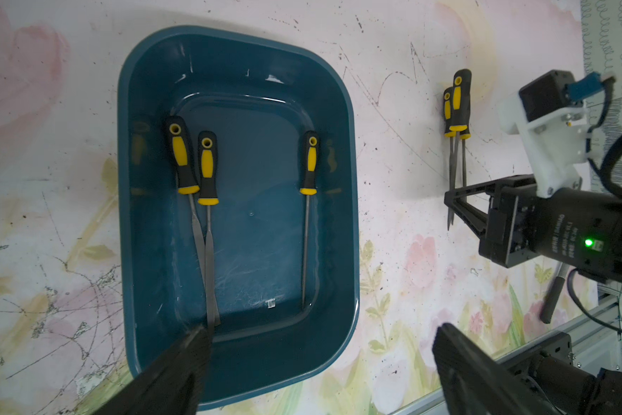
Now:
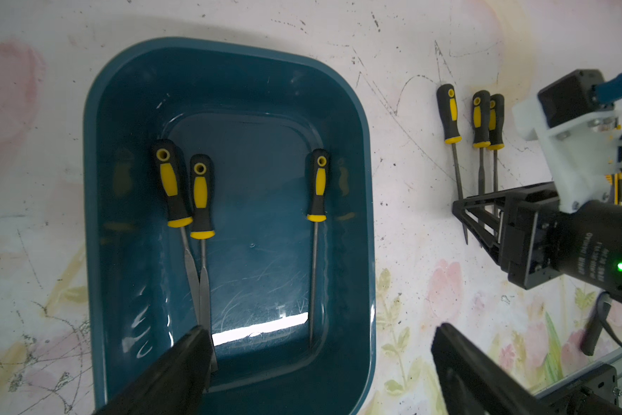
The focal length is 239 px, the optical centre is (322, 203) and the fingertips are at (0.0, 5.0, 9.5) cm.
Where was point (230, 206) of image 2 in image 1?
[232, 179]
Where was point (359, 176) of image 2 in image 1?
[345, 155]
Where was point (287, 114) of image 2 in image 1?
[283, 99]
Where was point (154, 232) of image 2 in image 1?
[163, 198]
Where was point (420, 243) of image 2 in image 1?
[399, 218]
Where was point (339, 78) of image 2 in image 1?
[329, 68]
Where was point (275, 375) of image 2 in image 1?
[271, 330]
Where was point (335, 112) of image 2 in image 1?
[324, 98]
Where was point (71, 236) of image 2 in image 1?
[90, 199]
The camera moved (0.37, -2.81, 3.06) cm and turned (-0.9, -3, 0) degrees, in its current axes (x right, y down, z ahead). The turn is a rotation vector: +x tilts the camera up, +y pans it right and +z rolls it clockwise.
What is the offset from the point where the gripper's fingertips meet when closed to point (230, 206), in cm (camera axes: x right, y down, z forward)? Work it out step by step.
Same point in image 1: (232, 179)
Lens distortion: small
Corrected for the turn = (232, 179) rotated by (0.9, 3, 0) degrees = (246, 176)
Parallax in y = 176 - 206 = -30 px
Pixels from centre = 176 - 203 = -27 px
Depth = (focal length · move down - pixels from centre · move ahead) / parallax = (239 · (-2.81) - (-27) · 3.06) / (-30) = (-671.59 - (-82.62)) / (-30) = -588.97 / (-30) = 19.6 cm
Right of the camera = (x - centre x) · depth / focal length = (230 - 322) · 19.6 / 239 = -7.5 cm
Down from the camera = (y - centre y) · depth / focal length = (206 - 203) · 19.6 / 239 = 0.2 cm
Offset = (right, down, depth) - fingertips = (-7.5, 0.2, 19.6) - (0.0, 5.0, 9.5) = (-7.5, -4.8, 10.1) cm
Would the fingertips close on that exact spot? no
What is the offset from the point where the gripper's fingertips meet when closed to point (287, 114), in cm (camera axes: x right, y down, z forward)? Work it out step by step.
Same point in image 1: (283, 99)
Lens distortion: small, but non-square pixels can throw off triangulation
Depth by eye ≈ 21.4 cm
Right of the camera ≈ -3.1 cm
Down from the camera ≈ -7.5 cm
Offset = (right, down, depth) - fingertips = (-3.1, -7.5, 21.4) - (0.0, 5.0, 9.5) = (-3.1, -12.5, 11.9) cm
Would the fingertips close on that exact spot? no
